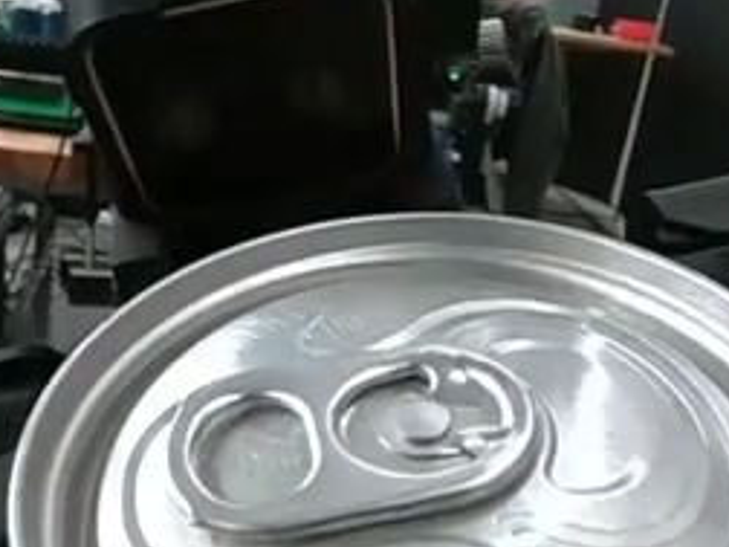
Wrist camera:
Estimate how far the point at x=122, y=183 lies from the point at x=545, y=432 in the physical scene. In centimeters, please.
~9.3 cm
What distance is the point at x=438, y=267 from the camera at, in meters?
~0.093 m
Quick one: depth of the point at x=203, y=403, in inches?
~3.1 in
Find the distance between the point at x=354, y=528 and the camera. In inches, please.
~2.7 in
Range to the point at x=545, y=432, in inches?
~3.0 in
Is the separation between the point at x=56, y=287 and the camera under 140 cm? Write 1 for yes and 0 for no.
0
